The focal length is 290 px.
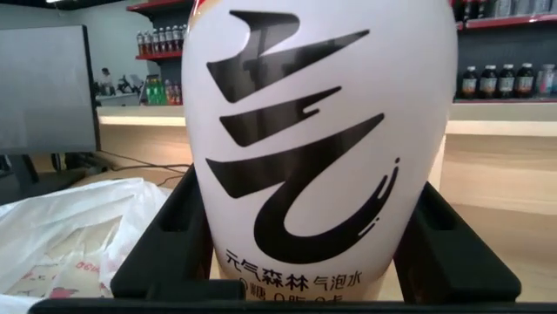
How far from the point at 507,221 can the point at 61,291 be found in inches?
26.34

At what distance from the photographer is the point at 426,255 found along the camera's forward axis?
0.244 feet

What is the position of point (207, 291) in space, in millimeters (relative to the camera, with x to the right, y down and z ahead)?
(-15, 29, 61)

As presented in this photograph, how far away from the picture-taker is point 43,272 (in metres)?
0.421

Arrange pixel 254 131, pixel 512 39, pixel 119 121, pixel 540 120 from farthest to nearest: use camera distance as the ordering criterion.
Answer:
pixel 512 39 > pixel 119 121 > pixel 540 120 > pixel 254 131

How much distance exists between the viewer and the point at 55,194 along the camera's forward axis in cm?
47.8

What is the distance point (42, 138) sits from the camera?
0.670m

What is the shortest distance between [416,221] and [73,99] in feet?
2.581

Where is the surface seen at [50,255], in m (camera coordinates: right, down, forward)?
(-0.371, 0.163, 0.458)

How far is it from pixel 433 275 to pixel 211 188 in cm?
6.0

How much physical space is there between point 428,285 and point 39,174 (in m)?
1.023

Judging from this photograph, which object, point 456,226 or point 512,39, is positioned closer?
point 456,226

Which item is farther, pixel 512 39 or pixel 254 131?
pixel 512 39

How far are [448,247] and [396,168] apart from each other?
27mm

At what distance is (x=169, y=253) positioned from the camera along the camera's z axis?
0.233 feet

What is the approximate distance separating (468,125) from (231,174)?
410 millimetres

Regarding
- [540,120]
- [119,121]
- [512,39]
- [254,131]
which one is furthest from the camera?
[512,39]

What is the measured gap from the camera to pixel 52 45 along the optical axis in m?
0.655

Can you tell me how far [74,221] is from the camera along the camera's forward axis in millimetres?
503

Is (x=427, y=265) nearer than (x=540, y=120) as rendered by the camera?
Yes

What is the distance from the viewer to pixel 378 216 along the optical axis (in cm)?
7.1

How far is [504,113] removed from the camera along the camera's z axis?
38.8 cm

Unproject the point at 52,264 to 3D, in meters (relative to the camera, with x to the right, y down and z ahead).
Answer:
(-0.350, 0.170, 0.436)
